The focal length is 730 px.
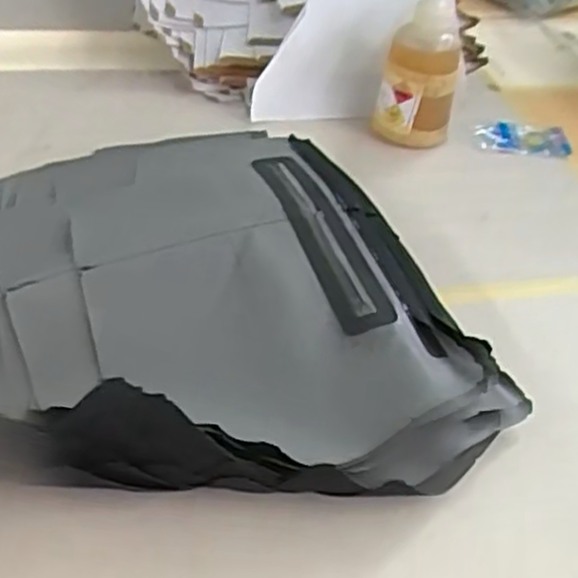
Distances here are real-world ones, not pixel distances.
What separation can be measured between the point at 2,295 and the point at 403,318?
0.209 metres

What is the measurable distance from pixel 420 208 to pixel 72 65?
0.388 m

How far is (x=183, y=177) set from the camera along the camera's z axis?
1.580 feet

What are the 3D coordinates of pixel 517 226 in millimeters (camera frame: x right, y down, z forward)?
(170, -46, 535)

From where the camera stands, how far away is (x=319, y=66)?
2.086 ft

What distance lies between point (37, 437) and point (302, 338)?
0.431 feet

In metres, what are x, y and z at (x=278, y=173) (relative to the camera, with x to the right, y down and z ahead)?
(-0.006, -0.074, 0.463)

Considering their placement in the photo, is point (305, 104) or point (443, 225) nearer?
point (443, 225)

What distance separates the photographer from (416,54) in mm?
594

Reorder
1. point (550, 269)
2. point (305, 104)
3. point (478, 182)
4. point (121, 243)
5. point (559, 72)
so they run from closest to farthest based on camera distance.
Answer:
point (121, 243) → point (550, 269) → point (478, 182) → point (305, 104) → point (559, 72)

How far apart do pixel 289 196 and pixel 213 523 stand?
0.201 meters

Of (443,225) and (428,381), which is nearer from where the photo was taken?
(428,381)

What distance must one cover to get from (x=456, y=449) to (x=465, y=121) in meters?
0.406

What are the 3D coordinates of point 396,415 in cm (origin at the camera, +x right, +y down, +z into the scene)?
(5.0, 5.8, 33.3)

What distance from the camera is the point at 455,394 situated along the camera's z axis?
334 mm

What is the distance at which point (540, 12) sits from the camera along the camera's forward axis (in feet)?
2.931

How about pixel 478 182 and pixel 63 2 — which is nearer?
pixel 478 182

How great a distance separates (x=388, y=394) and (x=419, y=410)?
0.016 m

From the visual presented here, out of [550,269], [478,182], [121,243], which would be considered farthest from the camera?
[478,182]

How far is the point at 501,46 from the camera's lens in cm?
77.8

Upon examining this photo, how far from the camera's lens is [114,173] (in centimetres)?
50.5

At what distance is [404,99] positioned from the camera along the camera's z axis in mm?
604

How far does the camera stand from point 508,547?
13.10 inches
